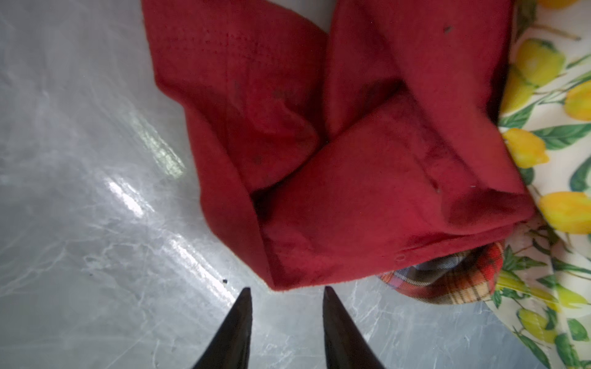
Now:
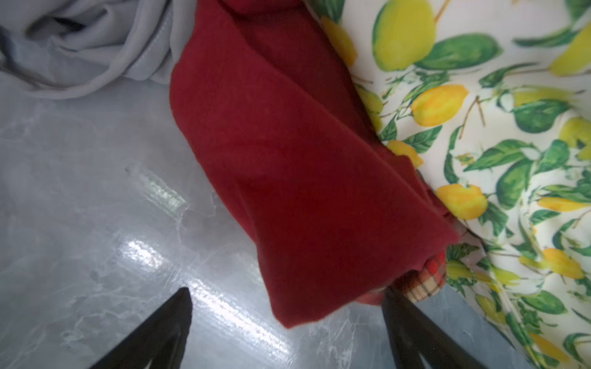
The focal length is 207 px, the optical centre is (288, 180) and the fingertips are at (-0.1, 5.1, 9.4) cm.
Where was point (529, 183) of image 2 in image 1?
out of view
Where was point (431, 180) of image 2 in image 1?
[544, 183]
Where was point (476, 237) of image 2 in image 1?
[546, 253]
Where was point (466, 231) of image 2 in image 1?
[534, 245]
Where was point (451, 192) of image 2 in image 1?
[565, 201]
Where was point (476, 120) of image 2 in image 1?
out of view
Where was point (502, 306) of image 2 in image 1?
[557, 326]
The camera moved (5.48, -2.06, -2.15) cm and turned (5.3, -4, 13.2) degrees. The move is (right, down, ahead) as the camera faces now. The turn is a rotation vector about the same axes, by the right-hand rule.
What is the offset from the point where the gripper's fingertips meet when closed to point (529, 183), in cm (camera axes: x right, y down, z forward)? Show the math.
Match in image 1: out of view, so can't triangulate
Estimated depth ≈ 10.0 cm
Right of the camera = (x - centre x) * depth / focal length = (529 - 288) * 10.0 / 207 = 11.6 cm
Down from the camera = (y - centre y) * depth / focal length = (183 - 180) * 10.0 / 207 = 0.1 cm
Offset = (right, down, depth) - fingertips = (11.6, 0.1, 10.0) - (-0.1, 5.1, 9.4) = (11.7, -5.0, 0.6) cm
Between the fingers? no
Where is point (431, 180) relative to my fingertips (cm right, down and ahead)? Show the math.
Match in image 1: (544, 183)
Lens distortion: small
With the camera's turn undone = (544, 183) rotated by (-5.3, 4, -13.2) degrees = (577, 138)
Parallax in x = 577 - 431 = 146 px
Pixels from centre = 577 - 288 = 289 px
Depth = (focal length * move right - pixels from centre * move ahead) / parallax = (207 * 5.48 - 289 * (-2.15)) / 146 = (1134.36 - (-621.35)) / 146 = 1755.71 / 146 = 12.0 cm
Right of the camera = (x - centre x) * depth / focal length = (431 - 288) * 12.0 / 207 = 8.3 cm
Down from the camera = (y - centre y) * depth / focal length = (180 - 180) * 12.0 / 207 = 0.0 cm
Offset = (right, down, depth) - fingertips = (8.3, 0.0, 12.0) - (-0.1, 5.1, 9.4) = (8.4, -5.1, 2.6) cm
Between the fingers? no
